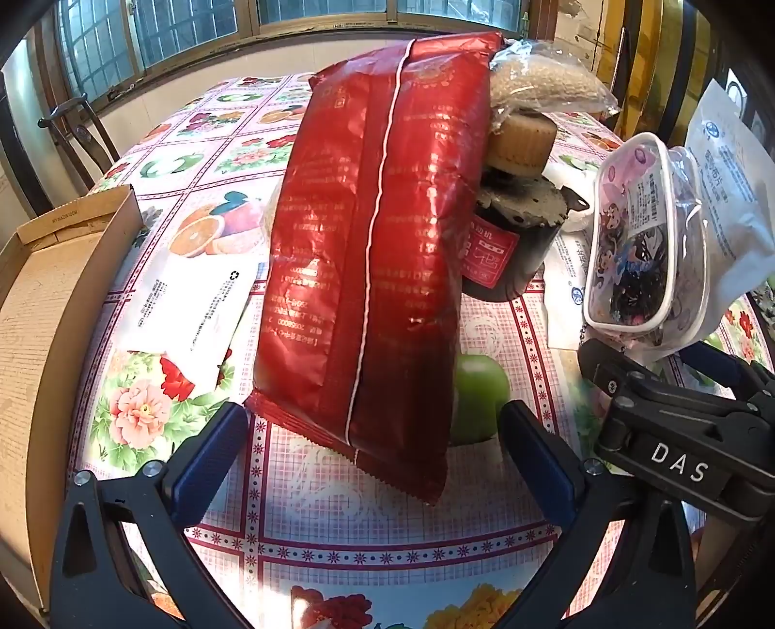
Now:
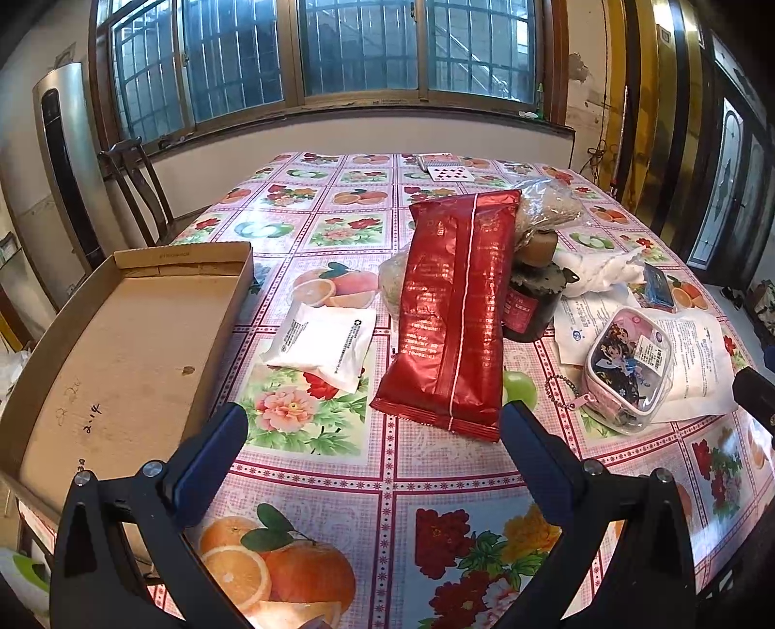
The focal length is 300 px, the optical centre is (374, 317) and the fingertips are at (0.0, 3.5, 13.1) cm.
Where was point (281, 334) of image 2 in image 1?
[140, 302]
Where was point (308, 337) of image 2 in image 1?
[165, 306]
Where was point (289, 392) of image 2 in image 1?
[143, 388]
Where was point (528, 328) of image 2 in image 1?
[500, 281]
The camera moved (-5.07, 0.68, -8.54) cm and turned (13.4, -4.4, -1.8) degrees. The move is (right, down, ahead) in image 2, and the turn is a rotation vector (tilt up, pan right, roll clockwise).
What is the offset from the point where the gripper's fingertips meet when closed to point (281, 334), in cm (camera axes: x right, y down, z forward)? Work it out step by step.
Same point in image 1: (140, 302)
Lens distortion: too large to triangulate
Depth by eye ≈ 22.2 cm
Right of the camera ≈ -7.1 cm
Down from the camera ≈ 1.3 cm
From the fingertips = (right, down, depth) - fingertips = (-7.1, 1.3, 22.2) - (0.0, 3.5, 13.1) = (-7.1, -2.2, 9.1) cm
Is that point where the fingertips would close? no
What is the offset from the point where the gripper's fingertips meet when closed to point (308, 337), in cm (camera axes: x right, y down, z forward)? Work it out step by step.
Same point in image 1: (165, 306)
Lens distortion: too large to triangulate
Depth by eye ≈ 22.2 cm
Right of the camera = (x - centre x) * depth / focal length = (308 - 374) * 22.2 / 300 = -4.9 cm
Down from the camera = (y - centre y) * depth / focal length = (337 - 317) * 22.2 / 300 = 1.5 cm
From the fingertips = (right, down, depth) - fingertips = (-4.9, 1.5, 22.2) - (0.0, 3.5, 13.1) = (-4.9, -2.0, 9.1) cm
Is that point where the fingertips would close? no
